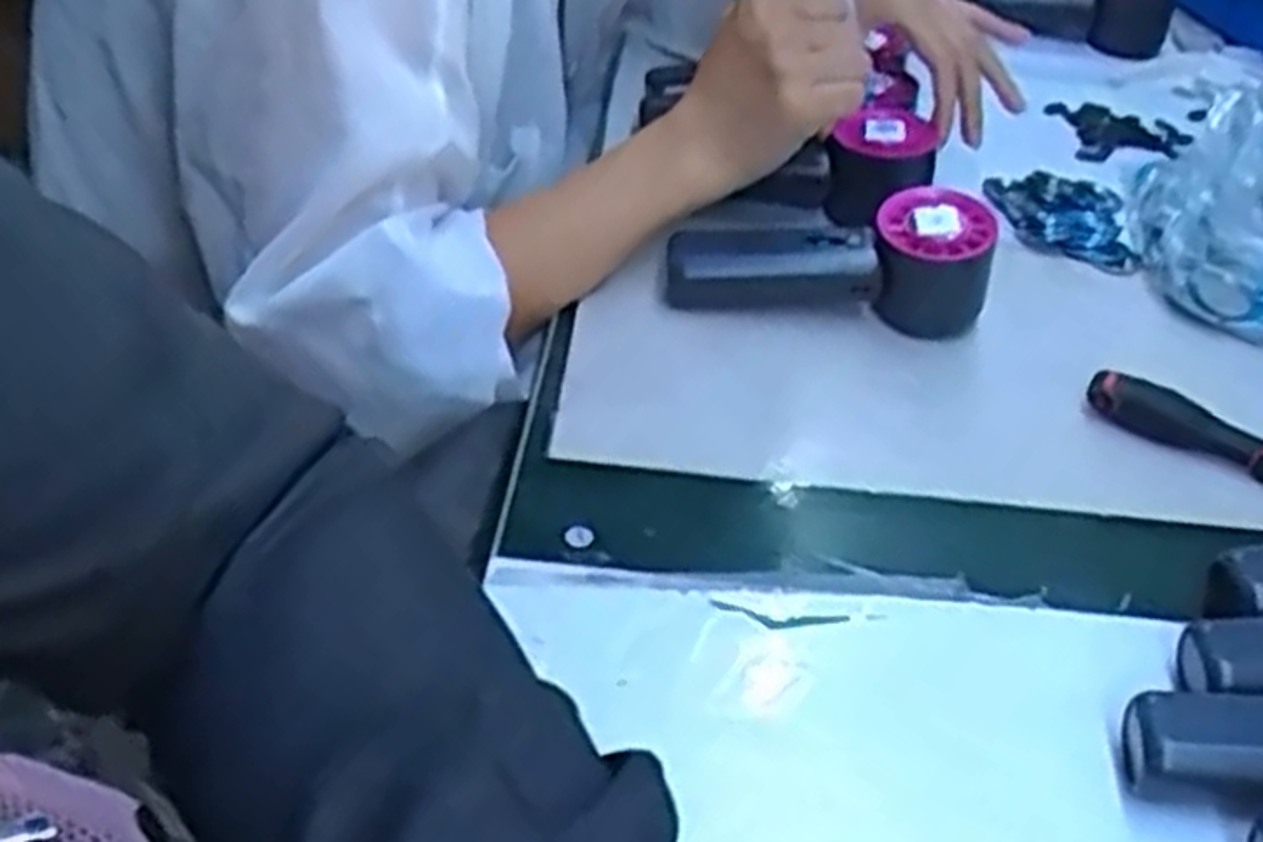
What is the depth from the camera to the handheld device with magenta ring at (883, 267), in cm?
64.8
